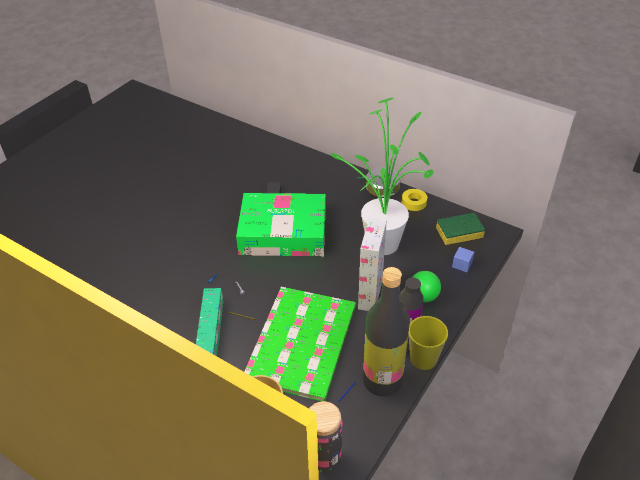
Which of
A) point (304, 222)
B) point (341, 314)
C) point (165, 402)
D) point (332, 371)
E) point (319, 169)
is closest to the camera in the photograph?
point (165, 402)

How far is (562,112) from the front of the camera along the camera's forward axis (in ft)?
5.09

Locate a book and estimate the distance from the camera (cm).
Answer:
(302, 342), 136.4 cm

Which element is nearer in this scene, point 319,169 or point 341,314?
point 341,314

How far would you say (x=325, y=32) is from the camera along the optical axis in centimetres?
391.3

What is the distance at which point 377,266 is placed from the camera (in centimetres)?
133.6

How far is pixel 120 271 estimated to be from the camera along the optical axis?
1529 mm

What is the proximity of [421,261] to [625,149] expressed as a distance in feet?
6.54

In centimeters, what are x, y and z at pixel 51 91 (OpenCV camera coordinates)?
(-138.1, -76.4, 350.5)

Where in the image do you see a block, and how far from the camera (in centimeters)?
[463,259], 149.3 centimeters

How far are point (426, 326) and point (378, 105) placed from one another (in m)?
0.74

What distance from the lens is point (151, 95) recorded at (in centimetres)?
204.1

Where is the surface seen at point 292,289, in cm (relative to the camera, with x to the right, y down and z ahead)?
(-5.9, 10.6, 146.4)

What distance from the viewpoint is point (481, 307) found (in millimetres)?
2099

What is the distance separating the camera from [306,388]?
1287mm

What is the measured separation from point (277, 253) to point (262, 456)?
71.8cm

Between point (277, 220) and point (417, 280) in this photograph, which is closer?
point (417, 280)

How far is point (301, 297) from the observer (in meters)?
1.45

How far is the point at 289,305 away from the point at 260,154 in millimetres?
548
